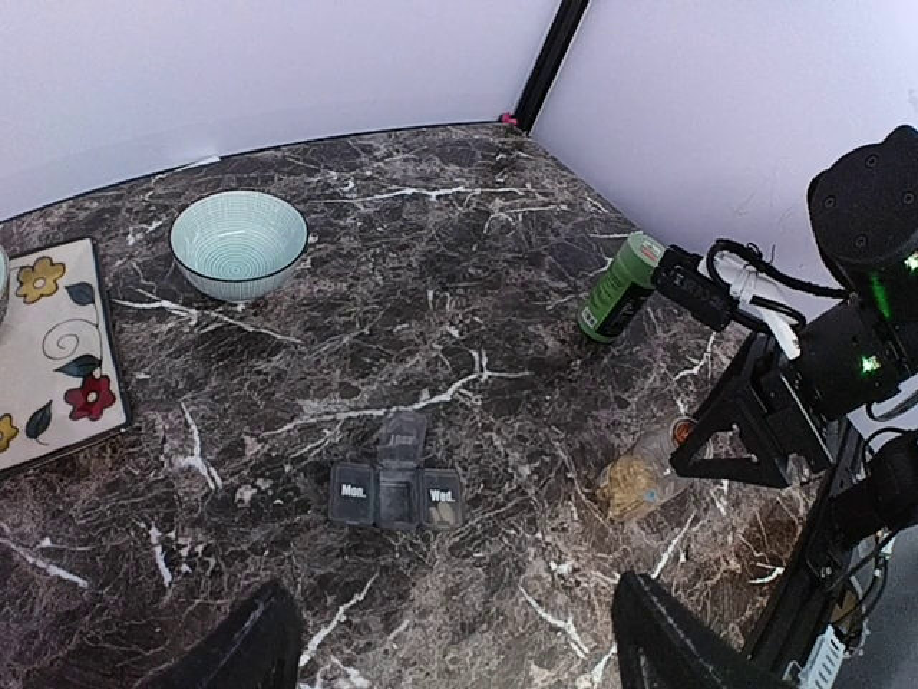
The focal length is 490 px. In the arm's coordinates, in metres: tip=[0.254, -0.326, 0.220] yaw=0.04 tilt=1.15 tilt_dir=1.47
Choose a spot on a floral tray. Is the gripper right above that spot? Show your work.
Floral tray: at (62, 394)
Going straight down, the gripper lands at: (350, 664)
Gap right in the picture ~ -0.229 m
Gap up in the picture ~ 0.136 m
Picture right, in the arm's axes = (cos(yaw), sin(yaw)) = (cos(0.04), sin(0.04)) = (0.999, 0.040)
Picture up, in the arm's axes = (-sin(yaw), cos(yaw)) = (-0.040, 0.999)
Move = gap right * picture right + gap up * picture up = -0.229 * (0.999, 0.040) + 0.136 * (-0.040, 0.999) = (-0.234, 0.127) m
Goal = tip + move = (0.254, -0.326) + (-0.234, 0.127) = (0.020, -0.199) m
Distance to move = sqrt((-0.234)**2 + 0.127**2) = 0.266 m
Lined up (within 0.02 m)? 0.266 >= 0.02, so no
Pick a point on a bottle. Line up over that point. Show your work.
Bottle: at (639, 481)
Going straight down, the gripper lands at: (350, 664)
Gap right in the picture ~ 0.194 m
Gap up in the picture ~ 0.126 m
Picture right, in the arm's axes = (cos(yaw), sin(yaw)) = (cos(0.04), sin(0.04)) = (0.999, 0.040)
Picture up, in the arm's axes = (-sin(yaw), cos(yaw)) = (-0.040, 0.999)
Move = gap right * picture right + gap up * picture up = 0.194 * (0.999, 0.040) + 0.126 * (-0.040, 0.999) = (0.189, 0.134) m
Goal = tip + move = (0.254, -0.326) + (0.189, 0.134) = (0.443, -0.192) m
Distance to move = sqrt(0.189**2 + 0.134**2) = 0.232 m
Lined up to begin with (within 0.02 m)? 0.232 >= 0.02, so no
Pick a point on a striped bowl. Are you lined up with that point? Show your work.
Striped bowl: at (237, 243)
Going straight down, the gripper lands at: (350, 664)
Gap right in the picture ~ -0.135 m
Gap up in the picture ~ 0.298 m
Picture right, in the arm's axes = (cos(yaw), sin(yaw)) = (cos(0.04), sin(0.04)) = (0.999, 0.040)
Picture up, in the arm's axes = (-sin(yaw), cos(yaw)) = (-0.040, 0.999)
Move = gap right * picture right + gap up * picture up = -0.135 * (0.999, 0.040) + 0.298 * (-0.040, 0.999) = (-0.147, 0.292) m
Goal = tip + move = (0.254, -0.326) + (-0.147, 0.292) = (0.107, -0.034) m
Distance to move = sqrt((-0.147)**2 + 0.292**2) = 0.327 m
Lined up (within 0.02 m)? 0.327 >= 0.02, so no
